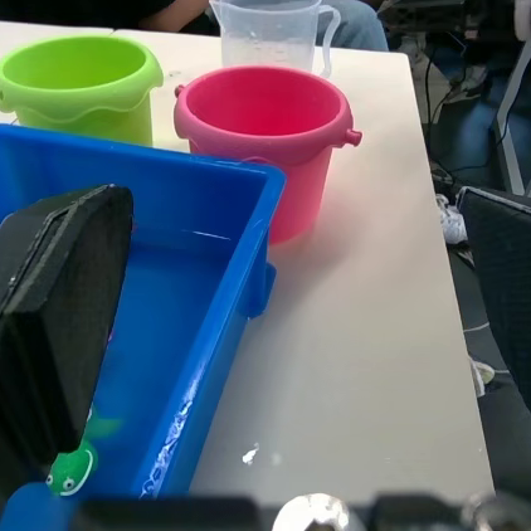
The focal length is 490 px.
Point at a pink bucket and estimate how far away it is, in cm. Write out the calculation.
Location: (282, 116)
Endpoints: (220, 69), (323, 186)
Size in the image = √((323 - 220)² + (186 - 69)²) = 156 px
Real size ≈ 11.1 cm
Depth = focal length × real size / size in the image = 490 × 11.1 / 156 = 34.9 cm
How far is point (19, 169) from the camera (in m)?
0.313
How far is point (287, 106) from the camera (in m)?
0.357
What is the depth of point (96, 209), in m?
0.075
